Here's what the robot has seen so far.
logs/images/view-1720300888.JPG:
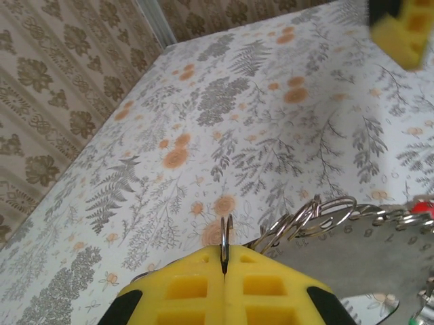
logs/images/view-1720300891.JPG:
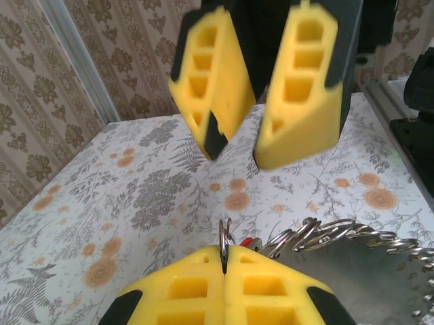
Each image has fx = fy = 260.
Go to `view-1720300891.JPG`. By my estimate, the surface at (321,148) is 111 millimeters from the camera.
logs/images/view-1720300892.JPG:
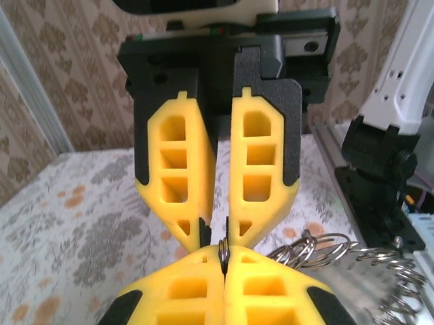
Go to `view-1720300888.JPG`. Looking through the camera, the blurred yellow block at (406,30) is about 156 millimeters away.
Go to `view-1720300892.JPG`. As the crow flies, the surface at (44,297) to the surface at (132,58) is 418 millimeters.
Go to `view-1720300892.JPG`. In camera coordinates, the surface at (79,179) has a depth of 631 millimeters.
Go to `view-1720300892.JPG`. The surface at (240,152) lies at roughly 98 millimeters from the camera.
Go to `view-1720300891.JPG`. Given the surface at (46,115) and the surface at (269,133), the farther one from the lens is the surface at (46,115).
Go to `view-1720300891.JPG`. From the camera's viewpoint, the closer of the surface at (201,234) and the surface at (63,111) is the surface at (201,234).
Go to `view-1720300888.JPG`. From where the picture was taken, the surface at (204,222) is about 328 millimeters away.
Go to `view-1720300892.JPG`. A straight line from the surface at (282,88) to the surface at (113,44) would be 656 millimeters long.
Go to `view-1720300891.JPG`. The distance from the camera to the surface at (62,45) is 706 millimeters.
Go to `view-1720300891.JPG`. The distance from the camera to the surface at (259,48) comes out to 150 millimeters.
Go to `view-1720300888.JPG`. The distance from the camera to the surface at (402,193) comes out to 261 millimeters.
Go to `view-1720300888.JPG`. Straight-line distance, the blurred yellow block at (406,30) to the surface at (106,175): 462 millimeters.
